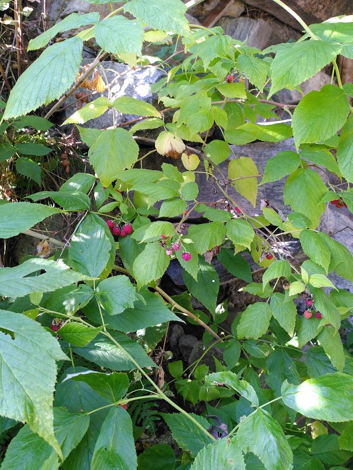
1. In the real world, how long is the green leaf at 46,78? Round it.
My estimate is 11 cm.
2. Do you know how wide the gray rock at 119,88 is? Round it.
About 21 cm across.
